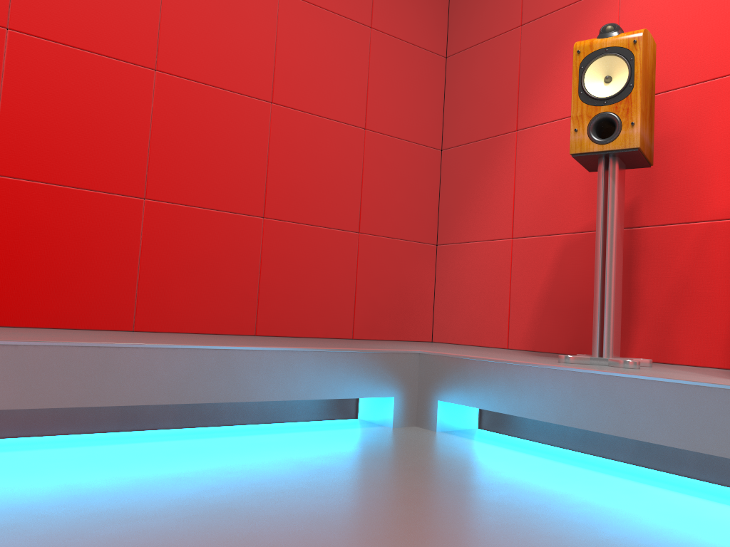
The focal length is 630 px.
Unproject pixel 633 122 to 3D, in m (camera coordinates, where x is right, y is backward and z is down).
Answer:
(0.79, -1.85, -0.44)

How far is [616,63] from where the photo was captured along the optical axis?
1.92 metres

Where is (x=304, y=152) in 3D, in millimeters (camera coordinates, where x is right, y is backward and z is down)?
(-270, -2805, -536)

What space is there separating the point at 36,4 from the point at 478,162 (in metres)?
1.95

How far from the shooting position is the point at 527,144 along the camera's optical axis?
2847 mm

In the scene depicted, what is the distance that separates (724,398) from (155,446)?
1.32 meters

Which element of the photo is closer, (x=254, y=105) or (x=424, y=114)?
(x=254, y=105)

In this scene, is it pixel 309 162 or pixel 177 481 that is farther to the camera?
pixel 309 162

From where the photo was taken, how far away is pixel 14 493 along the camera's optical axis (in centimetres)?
113

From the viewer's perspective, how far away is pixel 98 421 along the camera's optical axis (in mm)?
1701

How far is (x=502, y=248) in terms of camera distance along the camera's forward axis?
2908 millimetres

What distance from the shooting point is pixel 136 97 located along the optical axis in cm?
238

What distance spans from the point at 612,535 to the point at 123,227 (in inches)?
75.5

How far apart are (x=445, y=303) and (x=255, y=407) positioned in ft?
4.72

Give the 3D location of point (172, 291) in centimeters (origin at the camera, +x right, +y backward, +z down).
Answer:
(-74, -244, 7)

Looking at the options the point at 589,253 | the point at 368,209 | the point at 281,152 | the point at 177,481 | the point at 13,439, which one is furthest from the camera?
the point at 368,209

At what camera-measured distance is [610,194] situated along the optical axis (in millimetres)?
1922

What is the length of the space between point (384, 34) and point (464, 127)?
0.60m

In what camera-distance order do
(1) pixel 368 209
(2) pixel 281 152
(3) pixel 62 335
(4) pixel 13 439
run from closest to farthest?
(4) pixel 13 439, (3) pixel 62 335, (2) pixel 281 152, (1) pixel 368 209

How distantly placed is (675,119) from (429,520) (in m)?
1.86

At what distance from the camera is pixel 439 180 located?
3.29 meters

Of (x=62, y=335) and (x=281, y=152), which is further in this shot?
(x=281, y=152)

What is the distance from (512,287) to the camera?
2.84 meters
